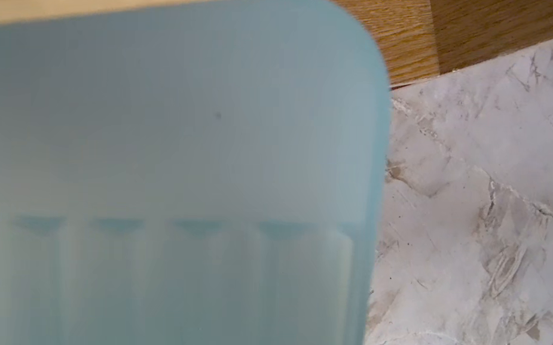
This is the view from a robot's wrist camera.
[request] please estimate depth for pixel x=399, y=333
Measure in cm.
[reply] 47.7 cm
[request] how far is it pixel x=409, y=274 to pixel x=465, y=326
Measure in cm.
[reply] 9.3 cm
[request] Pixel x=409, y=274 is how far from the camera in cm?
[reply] 48.5 cm
